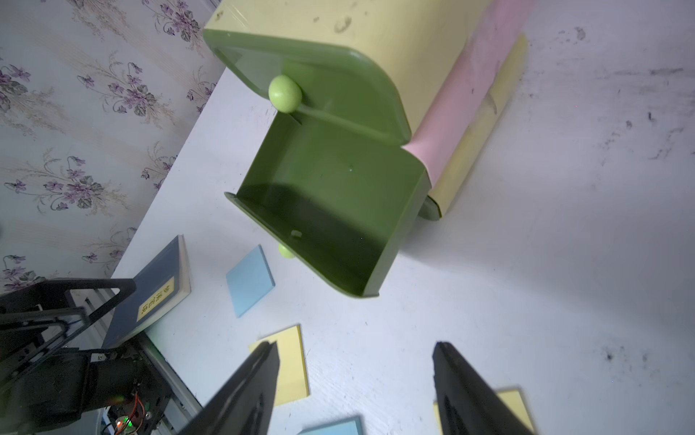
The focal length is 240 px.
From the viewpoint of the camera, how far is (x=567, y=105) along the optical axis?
0.278 m

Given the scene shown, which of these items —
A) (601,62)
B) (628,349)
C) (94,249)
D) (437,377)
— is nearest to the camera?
(437,377)

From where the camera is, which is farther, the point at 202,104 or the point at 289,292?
the point at 202,104

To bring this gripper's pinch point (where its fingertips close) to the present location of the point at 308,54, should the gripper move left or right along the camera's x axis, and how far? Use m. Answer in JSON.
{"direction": "left", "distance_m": 0.022}

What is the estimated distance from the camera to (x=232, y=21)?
0.175 meters

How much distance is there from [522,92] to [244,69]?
0.321 meters

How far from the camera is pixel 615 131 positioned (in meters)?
0.251

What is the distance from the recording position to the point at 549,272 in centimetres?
23.6

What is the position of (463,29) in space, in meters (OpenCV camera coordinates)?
(0.070, -0.106, 0.148)

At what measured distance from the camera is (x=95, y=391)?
0.359 m

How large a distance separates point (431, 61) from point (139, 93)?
2.381ft

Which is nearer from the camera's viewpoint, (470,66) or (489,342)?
(470,66)

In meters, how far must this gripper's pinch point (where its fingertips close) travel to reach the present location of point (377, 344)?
0.206

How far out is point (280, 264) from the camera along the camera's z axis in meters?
0.373

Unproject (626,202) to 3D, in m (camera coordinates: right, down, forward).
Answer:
(0.261, -0.012, 0.229)

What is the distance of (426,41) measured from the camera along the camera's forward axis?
0.411 feet

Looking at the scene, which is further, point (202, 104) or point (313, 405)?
point (202, 104)

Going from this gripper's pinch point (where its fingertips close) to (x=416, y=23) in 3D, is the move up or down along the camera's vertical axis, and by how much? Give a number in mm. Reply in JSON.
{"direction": "up", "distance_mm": 138}

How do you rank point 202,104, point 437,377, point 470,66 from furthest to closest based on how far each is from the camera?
1. point 202,104
2. point 470,66
3. point 437,377

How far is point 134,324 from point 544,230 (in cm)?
63.7

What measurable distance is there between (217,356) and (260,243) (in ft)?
0.551

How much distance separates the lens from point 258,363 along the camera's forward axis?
0.279 ft

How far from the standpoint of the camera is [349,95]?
145 millimetres

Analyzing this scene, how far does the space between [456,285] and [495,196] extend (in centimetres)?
10.4

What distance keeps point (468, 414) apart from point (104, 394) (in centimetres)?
54.4

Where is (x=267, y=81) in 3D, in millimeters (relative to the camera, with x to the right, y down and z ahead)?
(-67, -103, 200)

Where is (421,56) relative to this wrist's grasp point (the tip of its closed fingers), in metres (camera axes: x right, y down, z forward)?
(0.037, -0.127, 0.030)
